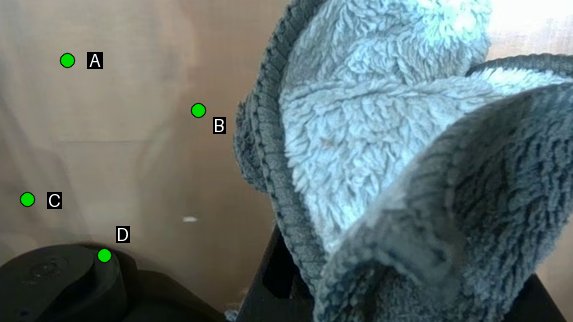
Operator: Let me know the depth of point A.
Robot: 505mm.
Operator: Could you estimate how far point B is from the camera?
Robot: 506mm.
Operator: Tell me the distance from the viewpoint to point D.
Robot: 546mm.
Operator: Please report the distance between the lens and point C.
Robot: 580mm.
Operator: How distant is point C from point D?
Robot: 121mm.
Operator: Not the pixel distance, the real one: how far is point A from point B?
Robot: 141mm.
